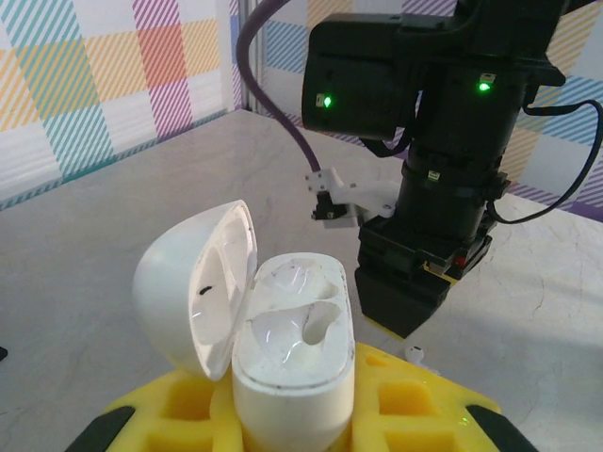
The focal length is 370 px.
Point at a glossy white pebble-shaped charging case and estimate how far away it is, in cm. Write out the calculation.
Location: (294, 330)
Opposite edges: (171, 229), (353, 409)
Apparent span = sqrt((353 - 171)^2 + (409 - 229)^2) = 256 px
Real span ≈ 4.3 cm
Distance = focal length * real span / apparent span = 370 * 4.3 / 256 = 6.2 cm
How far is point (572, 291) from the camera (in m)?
0.41
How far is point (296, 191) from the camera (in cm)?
53.3
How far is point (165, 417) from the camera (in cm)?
6.1
